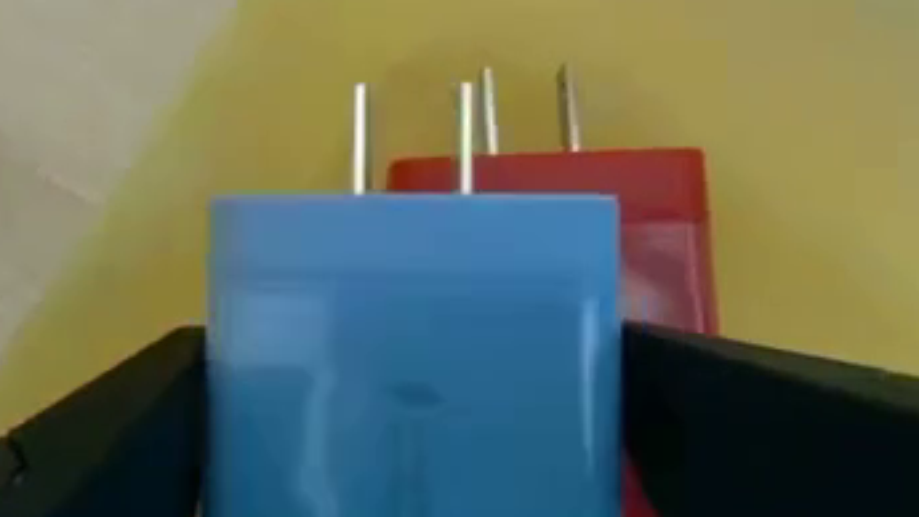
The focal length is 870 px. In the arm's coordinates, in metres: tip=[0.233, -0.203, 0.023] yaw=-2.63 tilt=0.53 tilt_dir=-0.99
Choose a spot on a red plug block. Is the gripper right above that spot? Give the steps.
Red plug block: at (667, 235)
Spot straight below the gripper: (422, 365)
Gap right in the image: about 0.033 m
Gap up in the image: about 0.017 m
Image right, in the arm's axes = (cos(yaw), sin(yaw)) = (cos(-2.63), sin(-2.63)) = (-0.872, -0.490)
Image up, in the arm's axes = (-sin(yaw), cos(yaw)) = (0.490, -0.872)
Move = gap right * image right + gap up * image up = 0.033 * (-0.872, -0.490) + 0.017 * (0.490, -0.872) = (-0.020, -0.031) m
Target = tip + move = (0.233, -0.203) + (-0.020, -0.031) = (0.213, -0.234) m
Distance to move = sqrt((-0.020)^2 + (-0.031)^2) = 0.037 m
Lined up (within 0.02 m)? 0.037 >= 0.02, so no
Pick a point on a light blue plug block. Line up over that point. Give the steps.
Light blue plug block: at (408, 406)
Spot straight below the gripper: (422, 365)
Gap right in the image: about -0.002 m
Gap up in the image: about -0.004 m
Image right, in the arm's axes = (cos(yaw), sin(yaw)) = (cos(-2.63), sin(-2.63)) = (-0.872, -0.490)
Image up, in the arm's axes = (-sin(yaw), cos(yaw)) = (0.490, -0.872)
Move = gap right * image right + gap up * image up = -0.002 * (-0.872, -0.490) + (-0.004) * (0.490, -0.872) = (0.000, 0.004) m
Target = tip + move = (0.233, -0.203) + (0.000, 0.004) = (0.233, -0.199) m
Distance to move = sqrt(0.000^2 + 0.004^2) = 0.004 m
Lined up before moving (within 0.02 m)? 0.004 < 0.02, so yes
